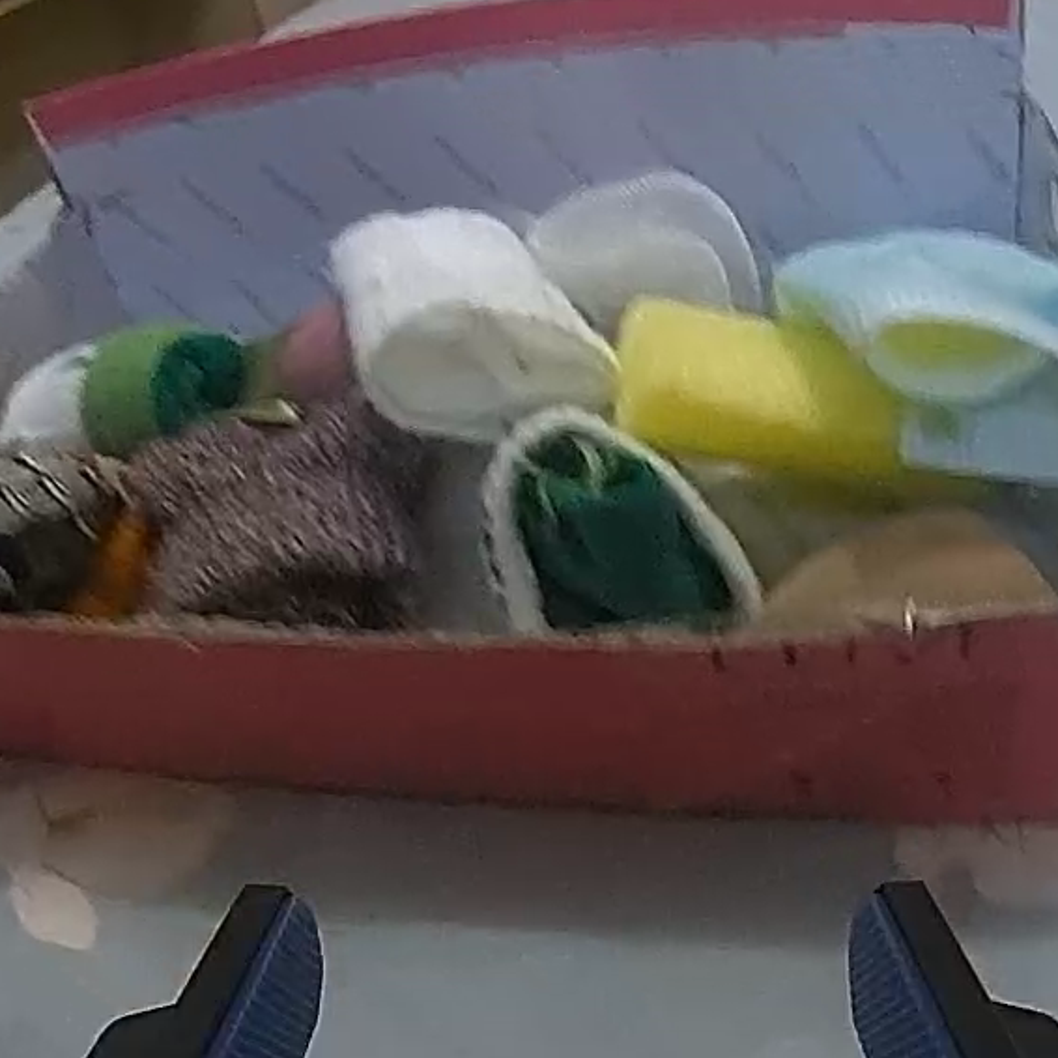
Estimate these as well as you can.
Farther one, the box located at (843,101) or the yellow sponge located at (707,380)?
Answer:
The box.
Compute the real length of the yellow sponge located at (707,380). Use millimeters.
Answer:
50 millimeters.
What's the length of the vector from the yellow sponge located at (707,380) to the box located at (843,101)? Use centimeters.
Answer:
11.0 centimeters.
